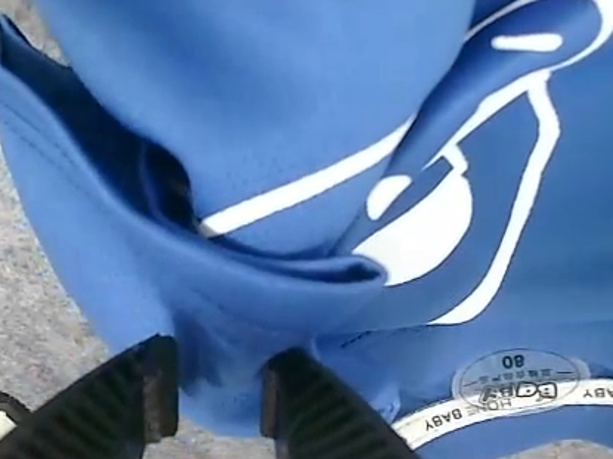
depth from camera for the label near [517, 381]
roughly 19.3 centimeters
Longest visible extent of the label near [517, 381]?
roughly 3.5 centimeters
